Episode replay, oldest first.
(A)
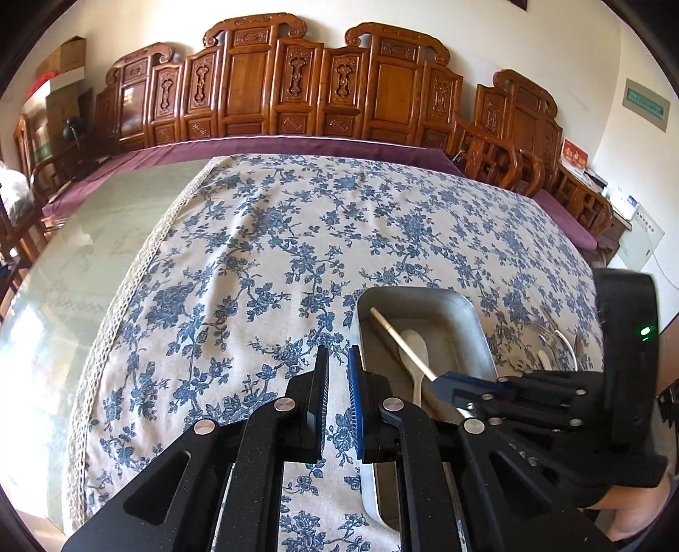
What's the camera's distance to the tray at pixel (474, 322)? 9.2 in.
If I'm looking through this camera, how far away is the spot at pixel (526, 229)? 19.8 in.
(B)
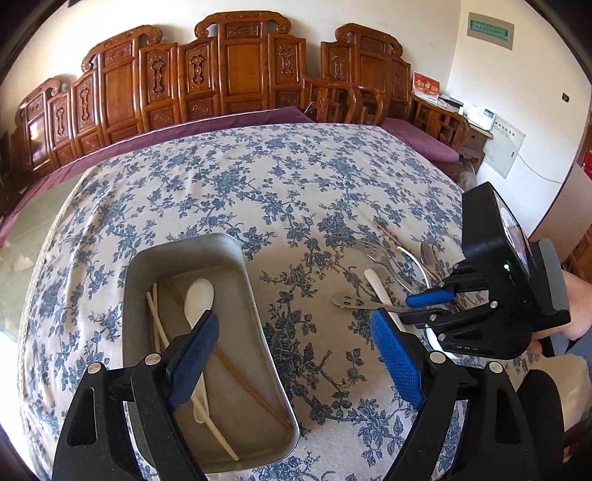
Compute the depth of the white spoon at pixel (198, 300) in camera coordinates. 8.4 in.
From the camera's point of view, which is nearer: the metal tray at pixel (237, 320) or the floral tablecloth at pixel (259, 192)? The metal tray.
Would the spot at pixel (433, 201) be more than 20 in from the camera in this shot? Nope.
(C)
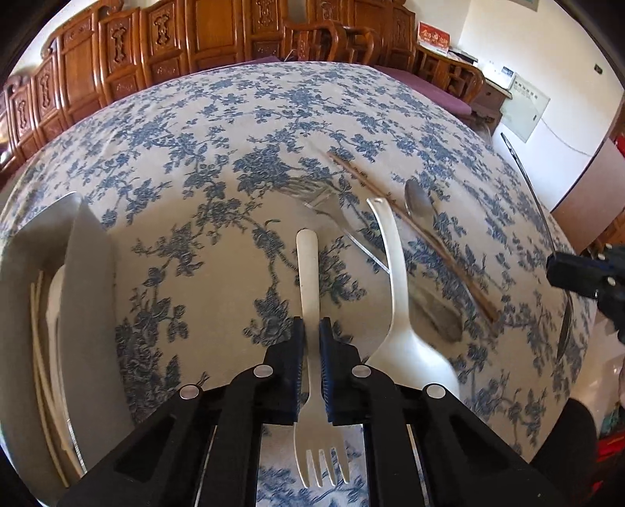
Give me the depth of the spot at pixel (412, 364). 4.6 in.
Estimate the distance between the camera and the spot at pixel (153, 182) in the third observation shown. 7.2 in.
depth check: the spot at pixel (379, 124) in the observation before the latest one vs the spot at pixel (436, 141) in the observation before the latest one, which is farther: The spot at pixel (436, 141) in the observation before the latest one.
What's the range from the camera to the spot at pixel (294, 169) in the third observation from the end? 19.9 in.
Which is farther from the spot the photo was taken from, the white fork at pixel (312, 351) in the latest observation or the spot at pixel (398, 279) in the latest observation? The spot at pixel (398, 279) in the latest observation.
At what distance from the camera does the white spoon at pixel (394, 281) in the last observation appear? 5.7 in.
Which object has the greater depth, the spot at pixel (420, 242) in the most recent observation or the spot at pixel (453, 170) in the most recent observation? The spot at pixel (453, 170) in the most recent observation.
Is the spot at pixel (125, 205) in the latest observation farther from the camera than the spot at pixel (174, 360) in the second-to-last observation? Yep.
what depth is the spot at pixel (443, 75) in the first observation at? 35.3 in.
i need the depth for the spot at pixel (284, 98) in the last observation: 11.5 in.
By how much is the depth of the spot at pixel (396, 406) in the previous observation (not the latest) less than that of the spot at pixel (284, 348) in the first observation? 3.3 in.
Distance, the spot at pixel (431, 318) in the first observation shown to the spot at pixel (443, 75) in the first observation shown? 52.2 in.
